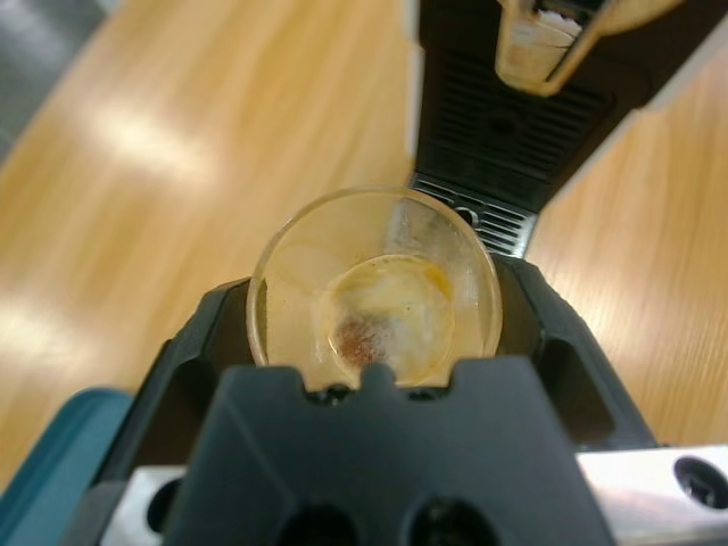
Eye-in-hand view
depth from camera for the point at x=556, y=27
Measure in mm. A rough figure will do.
87
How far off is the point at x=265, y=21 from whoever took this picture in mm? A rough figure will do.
291
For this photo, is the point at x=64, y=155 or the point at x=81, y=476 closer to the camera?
point at x=81, y=476
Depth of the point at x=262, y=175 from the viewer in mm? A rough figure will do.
257
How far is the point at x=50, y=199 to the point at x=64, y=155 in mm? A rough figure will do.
40
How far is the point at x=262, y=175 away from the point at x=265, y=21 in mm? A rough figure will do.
152
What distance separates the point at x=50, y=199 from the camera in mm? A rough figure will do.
263
